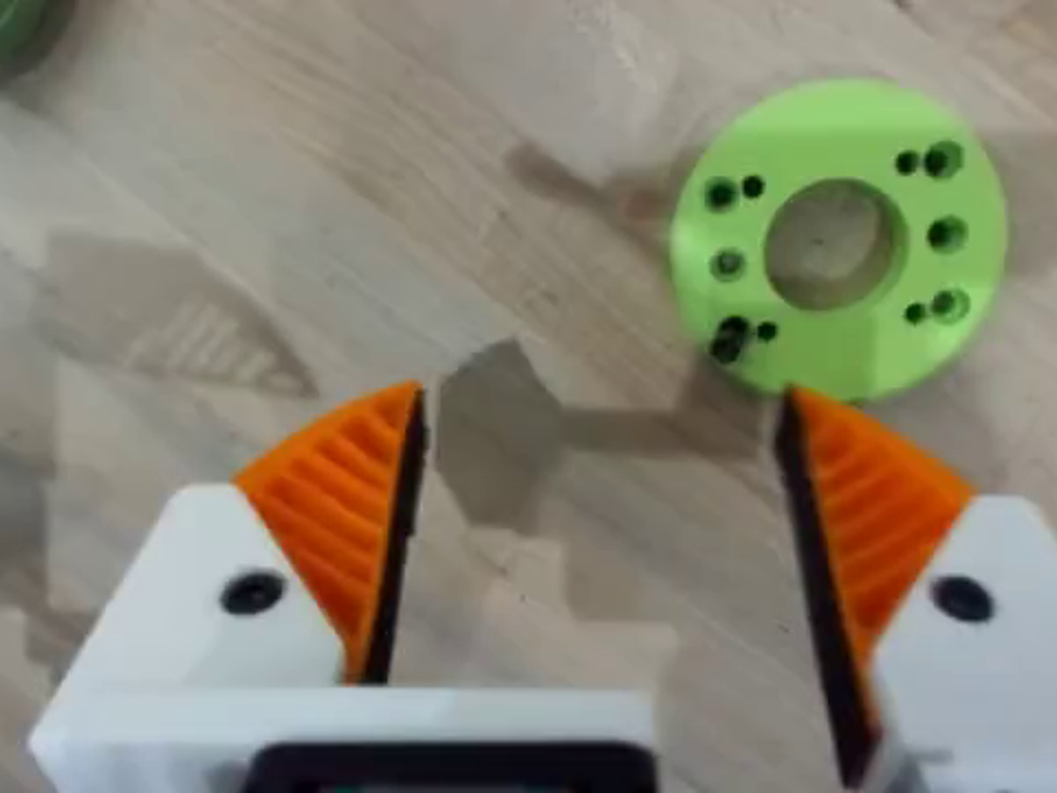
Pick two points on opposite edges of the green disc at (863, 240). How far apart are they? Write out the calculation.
Actual size: about 8.7 cm
Edge pixels: (674, 219), (1002, 256)
Apparent size = sqrt((1002 - 674)^2 + (256 - 219)^2) = 330 px
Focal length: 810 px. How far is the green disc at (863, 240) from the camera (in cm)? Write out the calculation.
Distance from the camera = focal length * actual size / apparent size = 810 * 8.7 / 330 = 21.4 cm
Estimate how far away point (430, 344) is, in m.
0.261
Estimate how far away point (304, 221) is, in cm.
25.9
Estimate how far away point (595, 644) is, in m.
0.274
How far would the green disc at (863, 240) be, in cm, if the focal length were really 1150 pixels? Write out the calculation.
Distance from the camera = focal length * actual size / apparent size = 1150 * 8.7 / 330 = 30.3 cm
